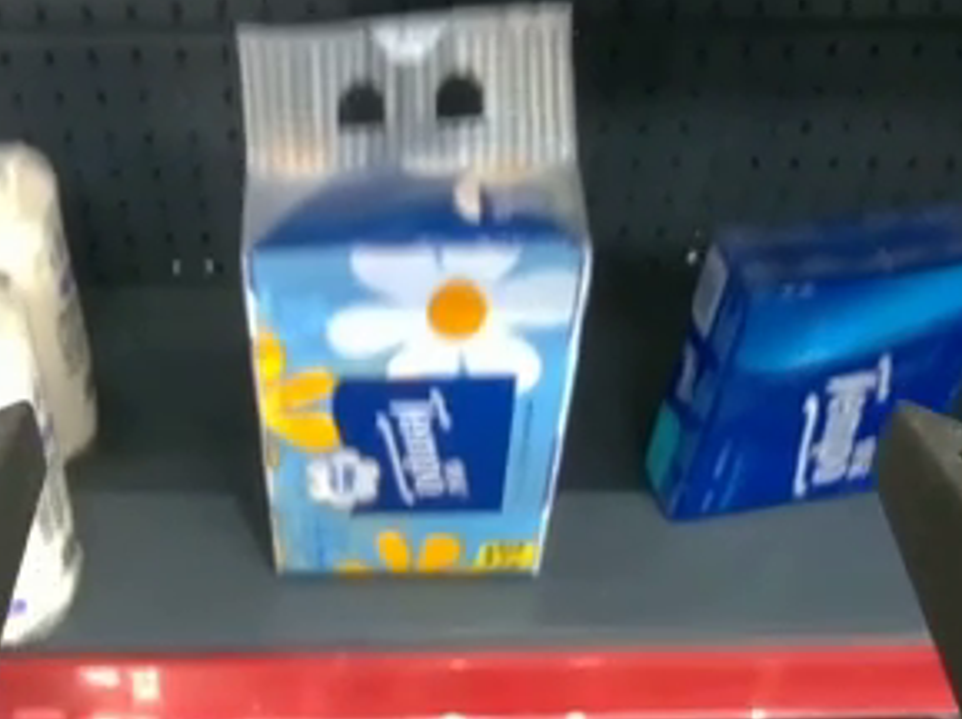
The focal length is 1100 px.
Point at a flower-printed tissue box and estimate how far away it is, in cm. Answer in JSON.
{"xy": [414, 161], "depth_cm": 44.0}
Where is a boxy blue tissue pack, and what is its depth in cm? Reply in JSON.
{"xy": [850, 311], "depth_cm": 49.1}
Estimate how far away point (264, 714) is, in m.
0.540
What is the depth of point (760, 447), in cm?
55.1
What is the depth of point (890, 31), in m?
0.604
